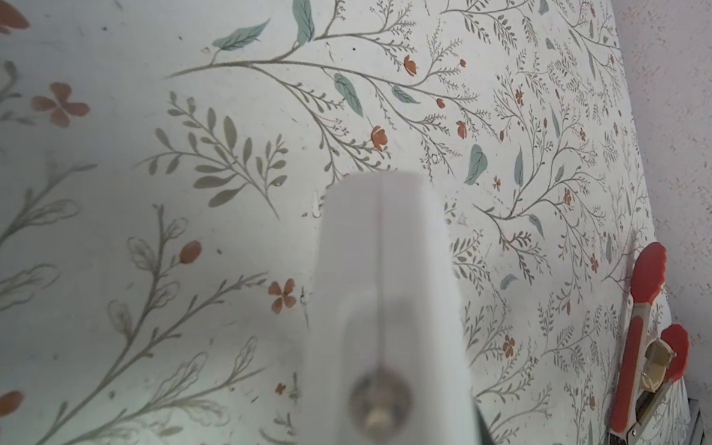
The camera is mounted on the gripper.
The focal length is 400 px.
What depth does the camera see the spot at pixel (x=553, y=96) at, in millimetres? Approximately 360 millimetres.
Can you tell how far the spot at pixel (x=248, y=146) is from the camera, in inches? 6.4 inches, roughly.
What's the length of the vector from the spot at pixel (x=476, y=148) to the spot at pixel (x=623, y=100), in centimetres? About 41.4 centimetres.
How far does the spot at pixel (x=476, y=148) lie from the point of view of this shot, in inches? Close to 10.5 inches.
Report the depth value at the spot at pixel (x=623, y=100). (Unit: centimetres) Depth: 52.3 centimetres.
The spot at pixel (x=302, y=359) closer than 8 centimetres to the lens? No
